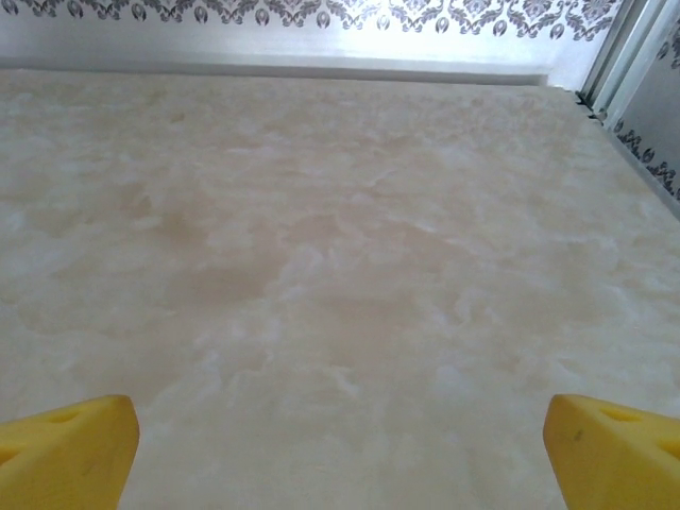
The distance between the lens and the surface at (98, 417) is 8.0cm.
The range from the camera to the surface at (533, 163) is 33.4cm.
Relative to the camera, the surface at (658, 487) sits at a depth of 6.3cm.
Out of the surface at (499, 35) and the surface at (543, 131), closest to the camera is the surface at (543, 131).
